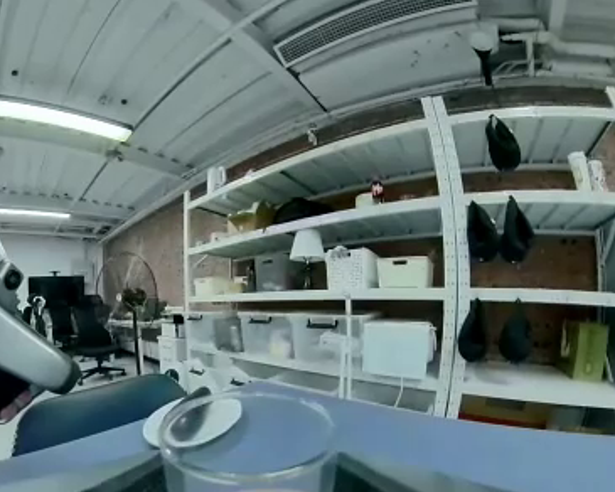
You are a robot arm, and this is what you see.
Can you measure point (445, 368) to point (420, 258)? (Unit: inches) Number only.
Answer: 19.9
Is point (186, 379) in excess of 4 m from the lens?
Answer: Nope.
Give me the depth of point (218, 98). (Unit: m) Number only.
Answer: 2.237
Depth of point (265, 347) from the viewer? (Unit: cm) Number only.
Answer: 149.2
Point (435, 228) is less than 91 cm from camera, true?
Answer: Nope.
